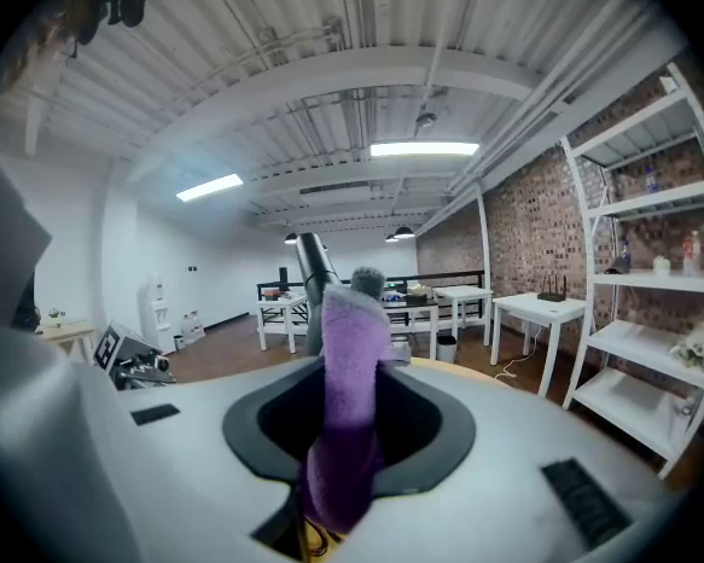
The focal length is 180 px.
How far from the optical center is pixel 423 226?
5.020 metres

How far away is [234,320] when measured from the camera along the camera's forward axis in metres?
3.916

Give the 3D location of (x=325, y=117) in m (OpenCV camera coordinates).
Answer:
(-0.314, -1.907, 1.647)

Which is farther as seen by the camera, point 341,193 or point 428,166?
point 341,193

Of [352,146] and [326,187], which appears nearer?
[352,146]

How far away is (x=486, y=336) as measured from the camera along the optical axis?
2069 millimetres

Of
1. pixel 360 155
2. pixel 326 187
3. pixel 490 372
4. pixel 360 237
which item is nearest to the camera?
pixel 490 372

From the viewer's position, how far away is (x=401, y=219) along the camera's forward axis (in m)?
4.952

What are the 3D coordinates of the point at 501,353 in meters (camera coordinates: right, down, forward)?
(1.821, 0.909, 1.794)

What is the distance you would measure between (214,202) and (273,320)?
269.9cm

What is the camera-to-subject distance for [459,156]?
2338 millimetres

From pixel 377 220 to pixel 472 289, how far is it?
11.135ft

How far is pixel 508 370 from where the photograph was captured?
57.35 inches

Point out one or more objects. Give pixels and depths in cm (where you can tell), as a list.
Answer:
- lamp [315,271]: 22.5 cm
- cloth [348,386]

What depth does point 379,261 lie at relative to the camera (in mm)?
5298

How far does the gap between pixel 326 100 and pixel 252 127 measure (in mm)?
948

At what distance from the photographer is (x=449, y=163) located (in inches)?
99.06

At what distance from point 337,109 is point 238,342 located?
11.917ft
